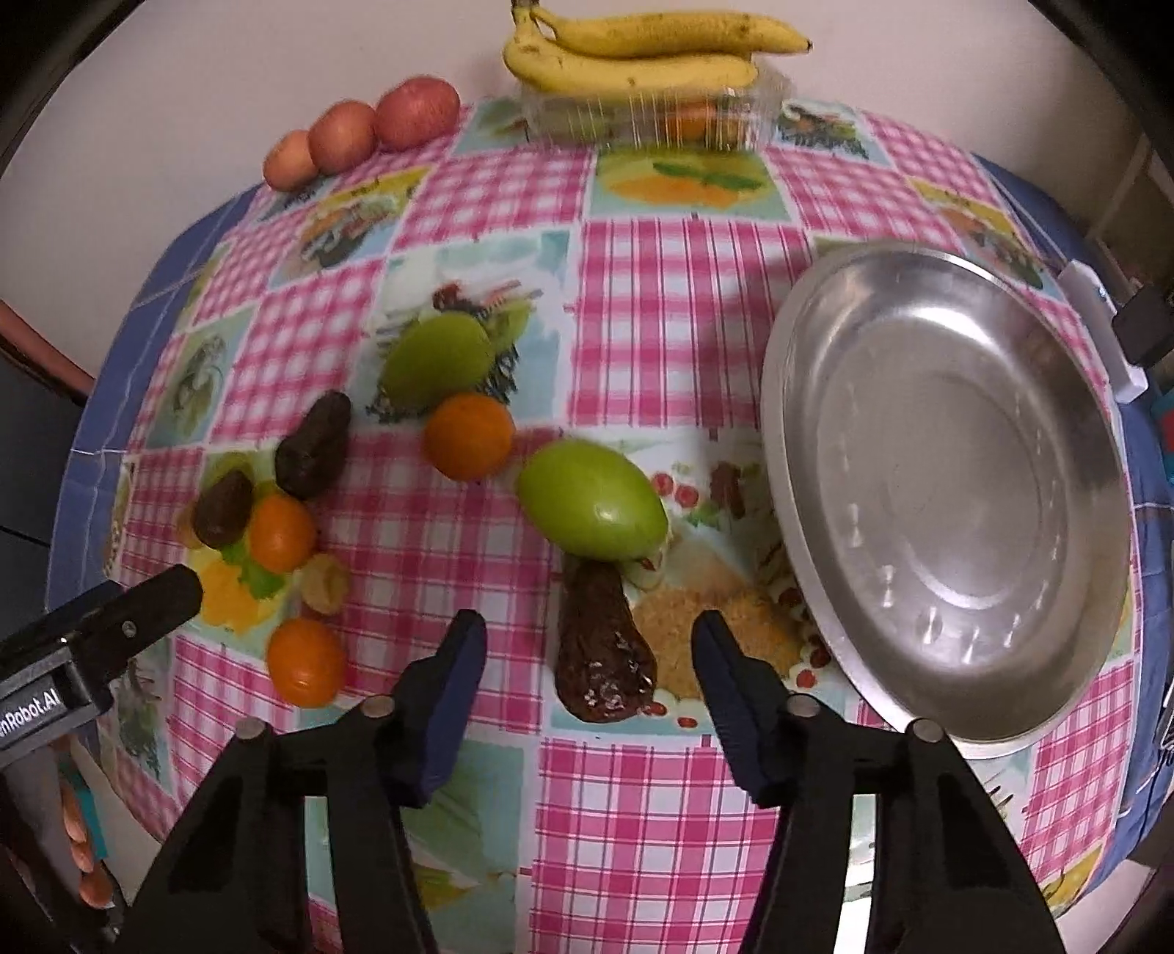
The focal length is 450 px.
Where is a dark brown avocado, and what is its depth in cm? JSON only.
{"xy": [603, 650], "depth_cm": 13.9}
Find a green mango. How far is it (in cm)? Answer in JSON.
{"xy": [592, 508], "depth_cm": 14.5}
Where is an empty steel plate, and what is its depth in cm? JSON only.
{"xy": [946, 500], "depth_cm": 15.6}
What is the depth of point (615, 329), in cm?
19.9
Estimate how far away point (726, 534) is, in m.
0.168
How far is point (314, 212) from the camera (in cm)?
28.5
